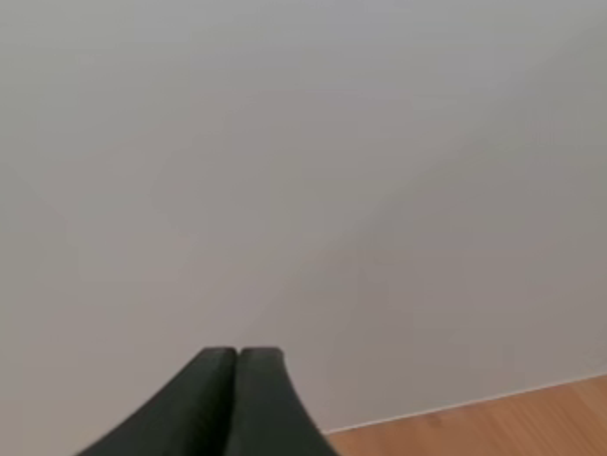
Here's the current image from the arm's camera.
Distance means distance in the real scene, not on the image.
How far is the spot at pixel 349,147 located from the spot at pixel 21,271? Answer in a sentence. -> The actual distance between the spot at pixel 349,147 and the spot at pixel 21,271 is close to 22.8 centimeters.
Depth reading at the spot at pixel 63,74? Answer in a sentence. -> In this image, the depth of the spot at pixel 63,74 is roughly 38.6 centimeters.
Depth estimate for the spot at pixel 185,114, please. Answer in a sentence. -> The camera is separated from the spot at pixel 185,114 by 41.3 centimeters.
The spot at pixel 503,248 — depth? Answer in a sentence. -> The camera sees the spot at pixel 503,248 at a depth of 51.3 centimeters.
